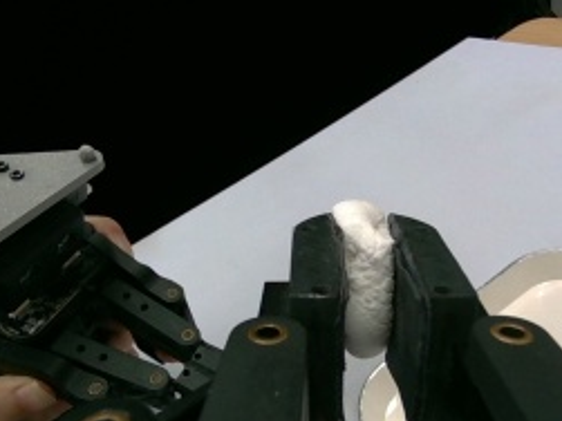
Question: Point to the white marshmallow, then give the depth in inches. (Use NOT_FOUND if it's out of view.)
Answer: (361, 278), 3.6 inches

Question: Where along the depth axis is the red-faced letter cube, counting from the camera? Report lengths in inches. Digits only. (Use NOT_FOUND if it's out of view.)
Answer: NOT_FOUND

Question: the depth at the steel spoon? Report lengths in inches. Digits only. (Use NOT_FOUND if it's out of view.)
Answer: NOT_FOUND

